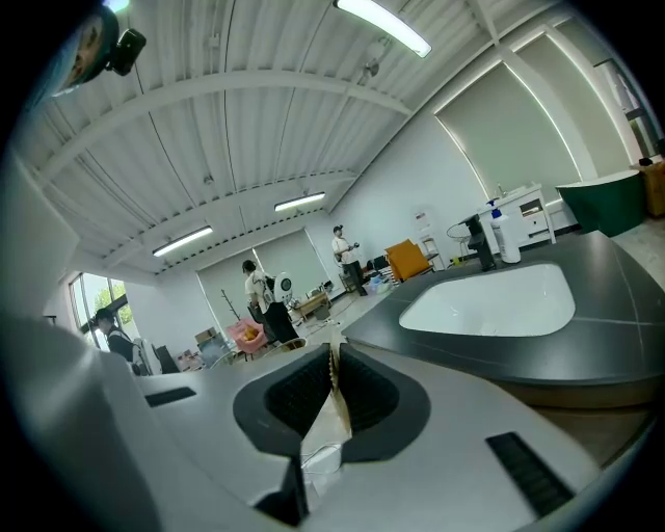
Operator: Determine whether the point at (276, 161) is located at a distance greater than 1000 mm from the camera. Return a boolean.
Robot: True
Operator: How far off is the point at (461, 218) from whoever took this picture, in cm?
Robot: 226.8 cm.
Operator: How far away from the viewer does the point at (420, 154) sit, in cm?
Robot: 237.2 cm.
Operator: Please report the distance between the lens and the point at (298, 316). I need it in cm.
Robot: 423.5 cm.
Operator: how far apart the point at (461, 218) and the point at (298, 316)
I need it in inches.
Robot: 174.0 in.
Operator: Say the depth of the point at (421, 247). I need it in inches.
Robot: 125.7 in.
